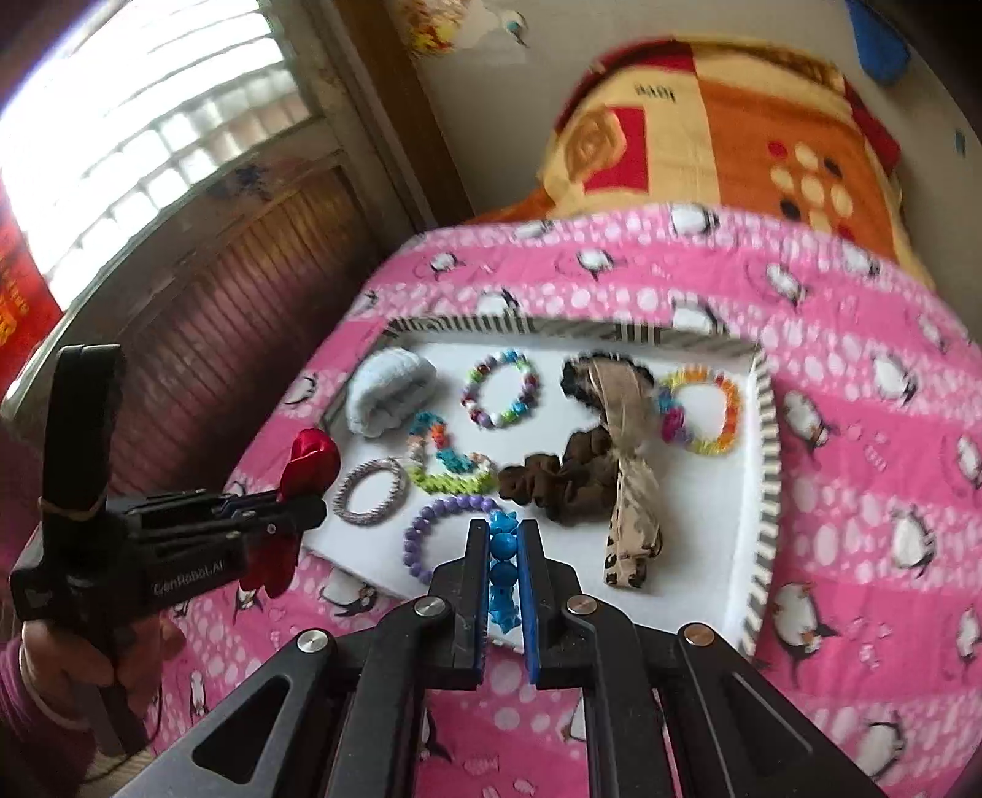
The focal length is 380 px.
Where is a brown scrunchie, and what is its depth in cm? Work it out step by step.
Location: (577, 488)
Opposite edges: (500, 496), (618, 467)
Size in the image = sqrt((618 - 500)**2 + (496 - 467)**2) = 122 px
True size ~ 7.0 cm
Depth = focal length * true size / size in the image = 380 * 7.0 / 122 = 21.8 cm
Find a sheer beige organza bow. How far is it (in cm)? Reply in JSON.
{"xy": [632, 544], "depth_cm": 17.7}
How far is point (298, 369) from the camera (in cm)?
54.5
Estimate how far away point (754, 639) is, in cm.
11.9
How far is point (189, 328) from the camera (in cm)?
36.0
